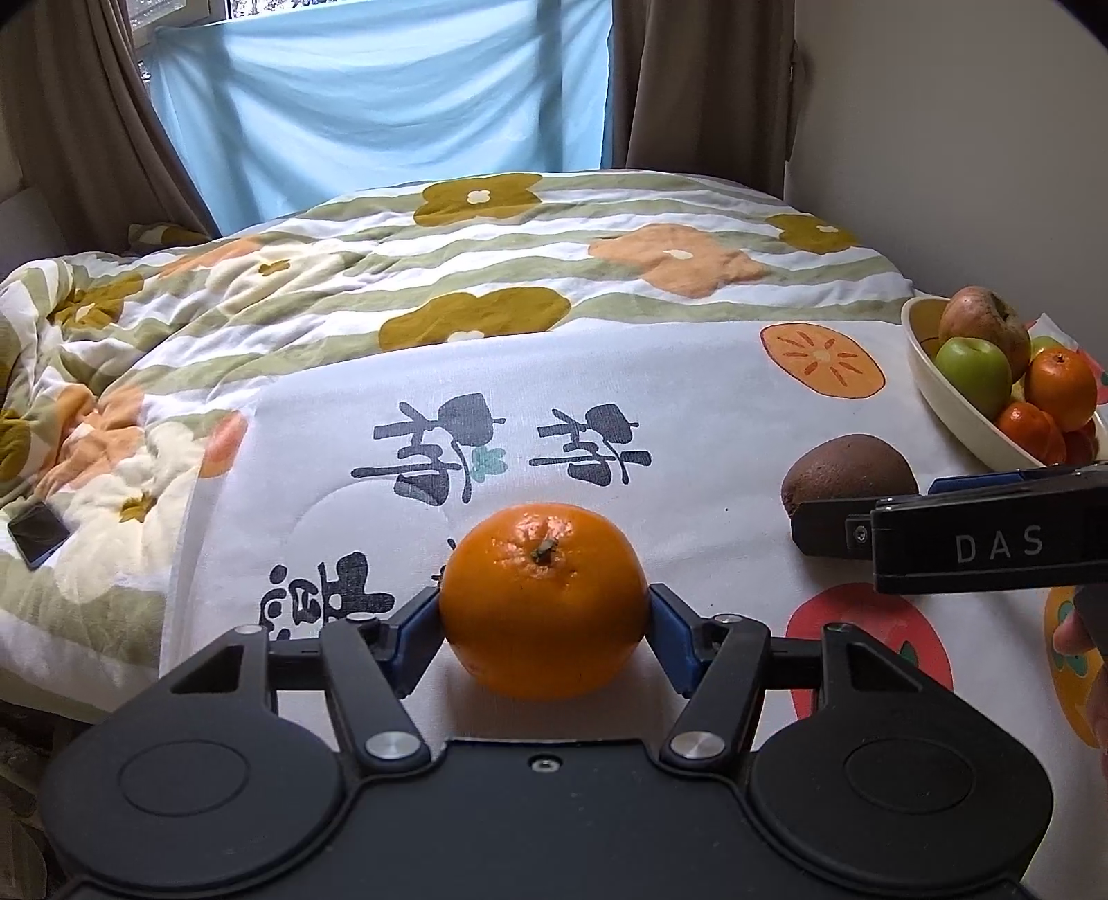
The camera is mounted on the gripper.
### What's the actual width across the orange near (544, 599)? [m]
around 0.05 m

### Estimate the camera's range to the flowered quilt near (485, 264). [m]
around 0.77 m

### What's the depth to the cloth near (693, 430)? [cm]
around 24 cm

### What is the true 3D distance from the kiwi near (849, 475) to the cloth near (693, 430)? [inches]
around 3 in

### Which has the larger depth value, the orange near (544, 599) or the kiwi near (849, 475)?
the kiwi

